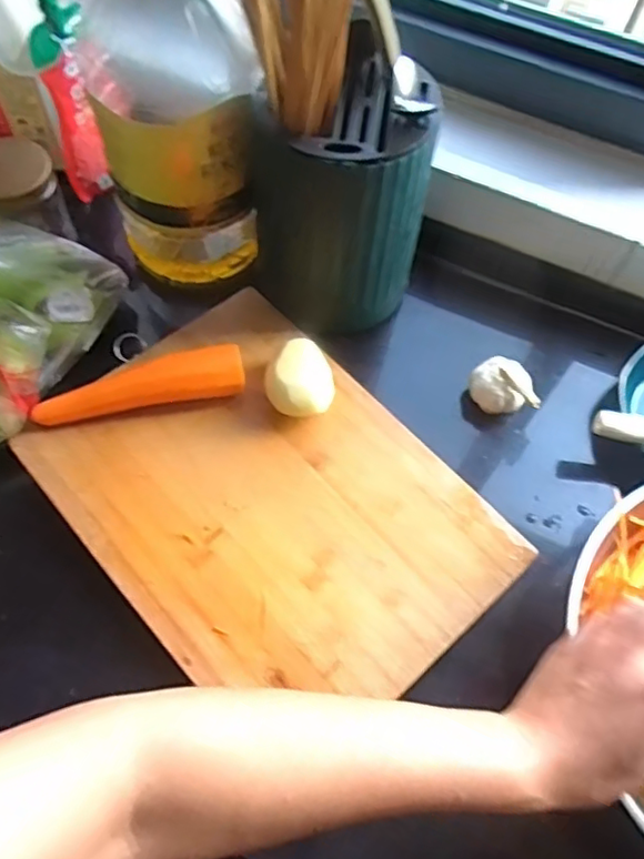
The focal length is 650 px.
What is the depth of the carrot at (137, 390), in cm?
58.0
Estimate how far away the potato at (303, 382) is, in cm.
58.4
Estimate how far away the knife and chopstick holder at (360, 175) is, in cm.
58.3
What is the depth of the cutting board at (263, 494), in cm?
54.7
